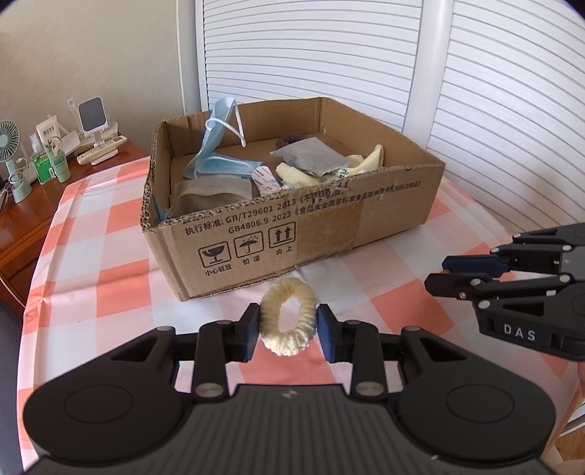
pixel (170,306) vs pixel (463,248) farther: pixel (463,248)
pixel (410,346) observed depth: 80 mm
farther from viewpoint pixel (95,175) vs pixel (411,295): pixel (95,175)
camera-to-pixel (223,156) distance: 291 mm
